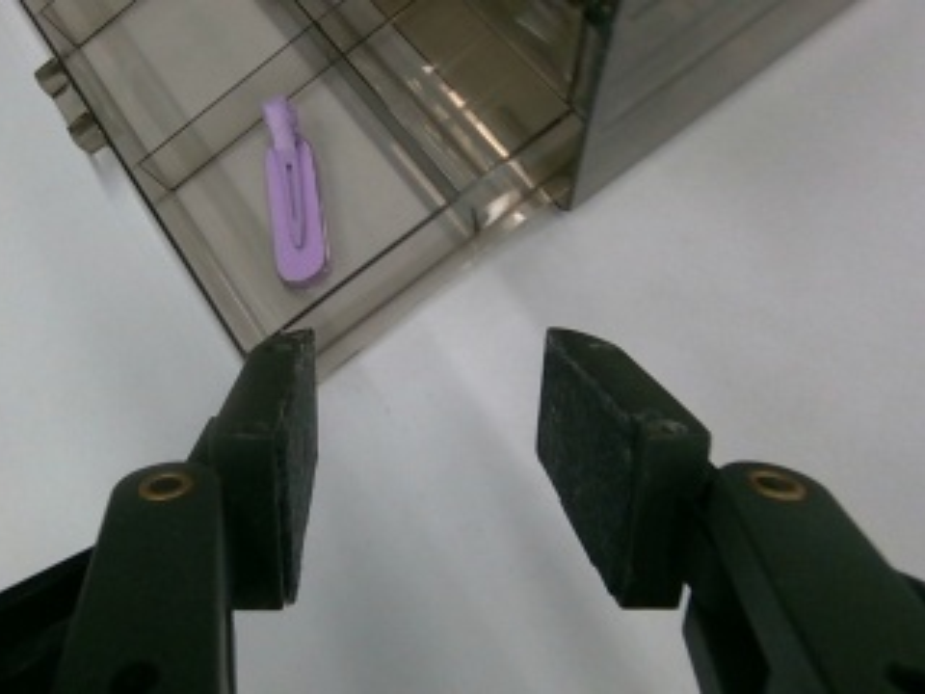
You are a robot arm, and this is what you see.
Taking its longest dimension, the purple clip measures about 0.05 m.
